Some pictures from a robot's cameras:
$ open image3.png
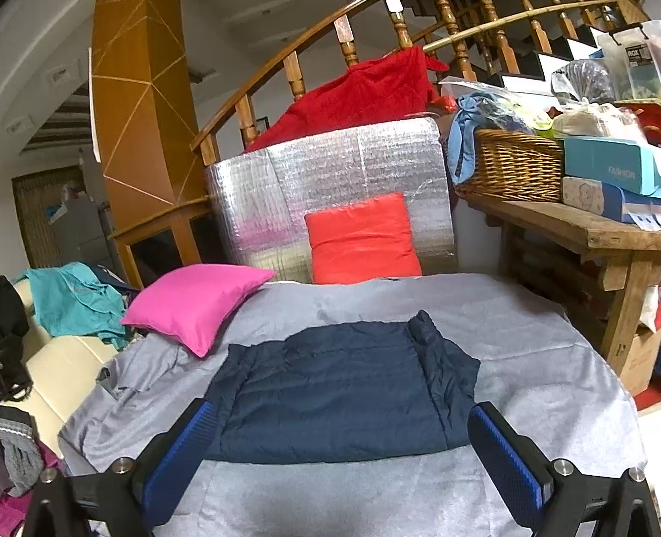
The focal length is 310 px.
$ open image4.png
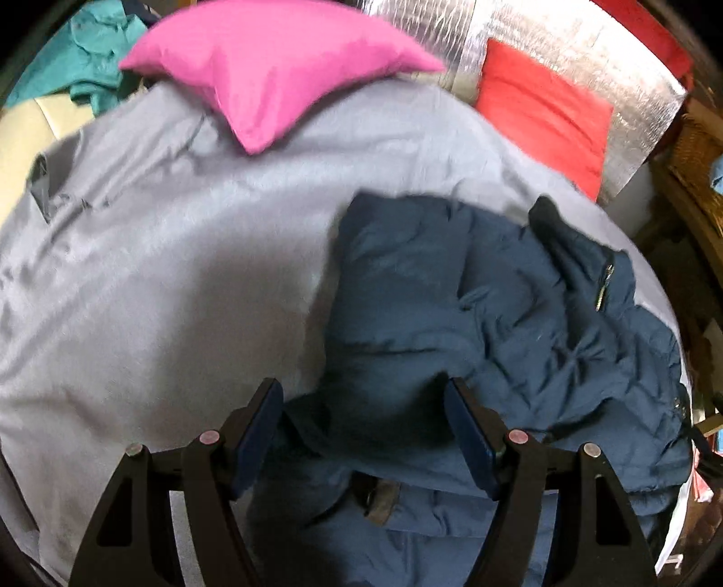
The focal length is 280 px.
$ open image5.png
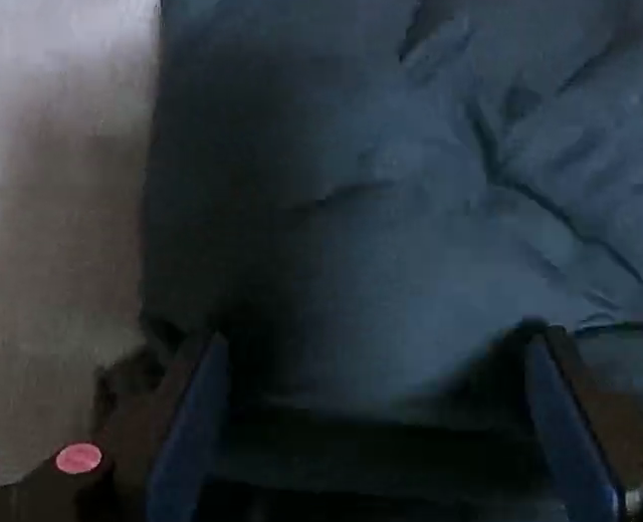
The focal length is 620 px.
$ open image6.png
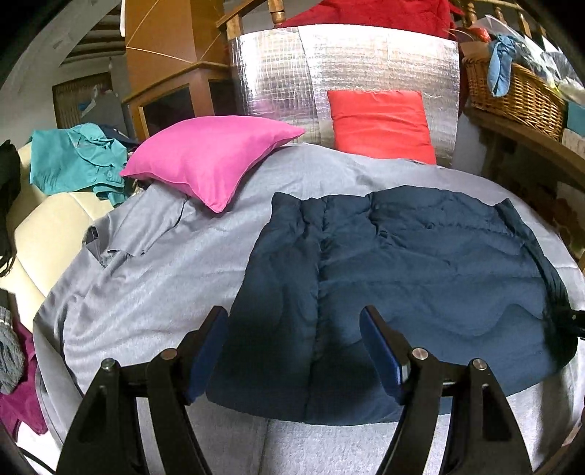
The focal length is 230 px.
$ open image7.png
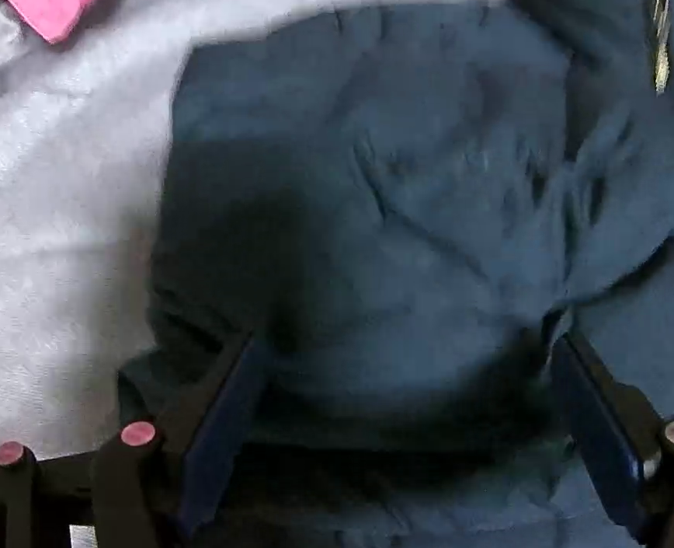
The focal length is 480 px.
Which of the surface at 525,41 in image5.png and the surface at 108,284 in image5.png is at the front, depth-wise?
The surface at 525,41 in image5.png
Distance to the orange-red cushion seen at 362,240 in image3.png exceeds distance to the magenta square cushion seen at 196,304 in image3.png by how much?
13.4 inches
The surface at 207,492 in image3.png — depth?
13.9 inches
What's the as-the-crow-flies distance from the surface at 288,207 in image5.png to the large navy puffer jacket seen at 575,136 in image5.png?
2.6 inches
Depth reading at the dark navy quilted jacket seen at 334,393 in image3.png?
17.0 inches
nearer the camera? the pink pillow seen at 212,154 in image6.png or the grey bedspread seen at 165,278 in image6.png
The grey bedspread
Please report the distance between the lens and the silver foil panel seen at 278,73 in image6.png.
28.7 inches
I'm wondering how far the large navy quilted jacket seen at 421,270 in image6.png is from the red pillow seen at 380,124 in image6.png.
28.6 inches
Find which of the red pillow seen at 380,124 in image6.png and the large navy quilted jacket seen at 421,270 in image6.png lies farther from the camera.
The red pillow
